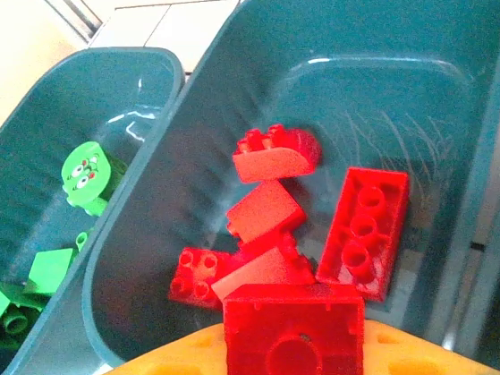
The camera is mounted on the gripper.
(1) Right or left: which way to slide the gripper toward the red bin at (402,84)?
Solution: Right
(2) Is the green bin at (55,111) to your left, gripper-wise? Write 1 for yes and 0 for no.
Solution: 1
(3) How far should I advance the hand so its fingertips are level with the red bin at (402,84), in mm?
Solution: Around 174 millimeters
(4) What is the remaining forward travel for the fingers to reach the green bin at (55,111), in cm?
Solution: Around 23 centimeters
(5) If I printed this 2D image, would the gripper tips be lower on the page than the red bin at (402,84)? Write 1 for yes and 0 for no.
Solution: 1
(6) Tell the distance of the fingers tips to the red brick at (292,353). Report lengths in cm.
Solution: Around 2 centimeters
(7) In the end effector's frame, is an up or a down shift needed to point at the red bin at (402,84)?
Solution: Up
